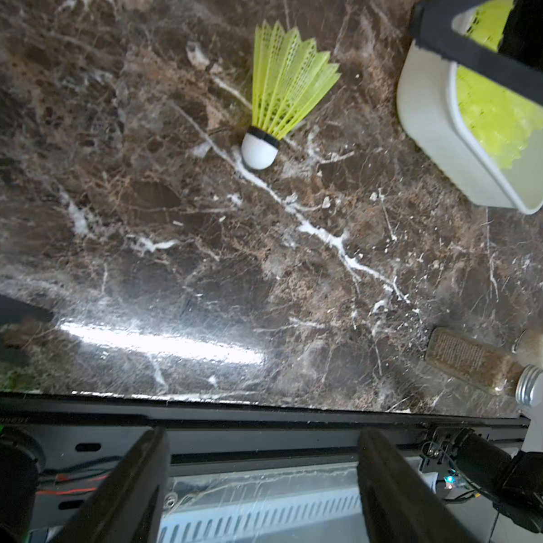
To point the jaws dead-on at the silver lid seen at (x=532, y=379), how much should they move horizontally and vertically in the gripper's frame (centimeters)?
Right 29.0 cm, down 15.4 cm.
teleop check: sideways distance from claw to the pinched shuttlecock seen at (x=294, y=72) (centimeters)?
Right 2.4 cm.
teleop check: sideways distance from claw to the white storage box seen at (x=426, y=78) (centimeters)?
Right 14.4 cm.
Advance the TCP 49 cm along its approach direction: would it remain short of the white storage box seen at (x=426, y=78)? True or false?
False.
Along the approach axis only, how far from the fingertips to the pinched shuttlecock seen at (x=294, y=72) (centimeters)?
18.7 cm.
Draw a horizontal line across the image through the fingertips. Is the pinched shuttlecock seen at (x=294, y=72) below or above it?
Above.
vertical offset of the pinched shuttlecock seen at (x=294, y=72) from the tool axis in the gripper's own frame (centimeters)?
Up 10.8 cm.
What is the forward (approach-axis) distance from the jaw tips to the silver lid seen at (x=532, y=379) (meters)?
0.176 m.
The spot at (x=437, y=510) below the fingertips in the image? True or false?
True.
